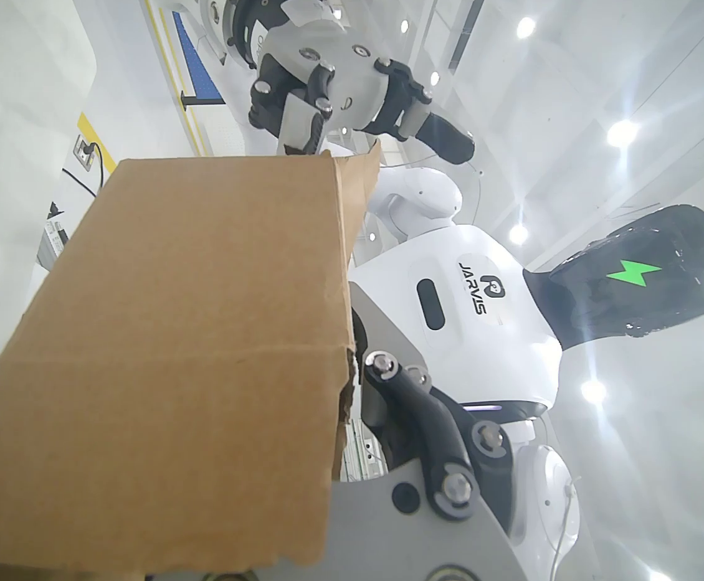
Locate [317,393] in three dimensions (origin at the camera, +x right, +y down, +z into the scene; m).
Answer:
(-0.007, 0.020, 0.057)

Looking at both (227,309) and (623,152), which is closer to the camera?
(227,309)

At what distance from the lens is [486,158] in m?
4.658

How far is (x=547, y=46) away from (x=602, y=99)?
102.9 cm

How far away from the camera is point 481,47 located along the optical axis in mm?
4391

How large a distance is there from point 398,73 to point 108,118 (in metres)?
2.063

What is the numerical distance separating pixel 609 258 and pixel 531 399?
23.7cm

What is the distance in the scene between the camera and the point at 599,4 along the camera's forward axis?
118.47 inches

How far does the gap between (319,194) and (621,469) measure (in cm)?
525.7

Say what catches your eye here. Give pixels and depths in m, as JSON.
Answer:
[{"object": "carton", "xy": [169, 339], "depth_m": 0.060}]

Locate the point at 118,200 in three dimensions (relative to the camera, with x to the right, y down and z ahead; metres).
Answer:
(-0.069, -0.027, 0.084)

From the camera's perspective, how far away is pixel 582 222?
3.798m

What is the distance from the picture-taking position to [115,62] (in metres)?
1.588

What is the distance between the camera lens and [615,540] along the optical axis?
353.9cm

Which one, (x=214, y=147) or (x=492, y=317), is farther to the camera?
(x=214, y=147)

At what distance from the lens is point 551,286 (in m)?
0.460

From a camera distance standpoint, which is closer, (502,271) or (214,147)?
(502,271)

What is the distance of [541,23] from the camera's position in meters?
3.597
